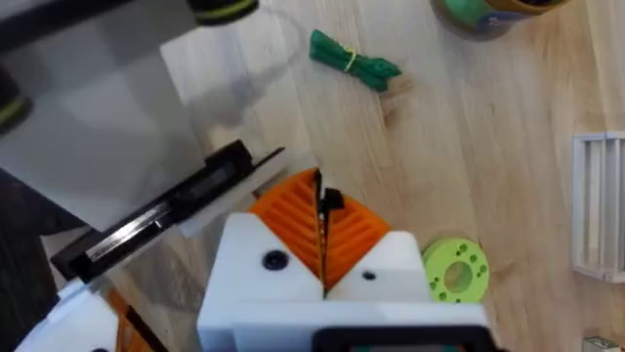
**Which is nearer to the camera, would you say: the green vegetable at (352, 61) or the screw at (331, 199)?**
screw

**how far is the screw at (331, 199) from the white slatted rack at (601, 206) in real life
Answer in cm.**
45.6

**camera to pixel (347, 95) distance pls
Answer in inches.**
15.6

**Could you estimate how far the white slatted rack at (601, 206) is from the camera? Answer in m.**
0.462

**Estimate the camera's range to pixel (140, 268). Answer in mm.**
351

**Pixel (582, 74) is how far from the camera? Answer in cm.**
47.5

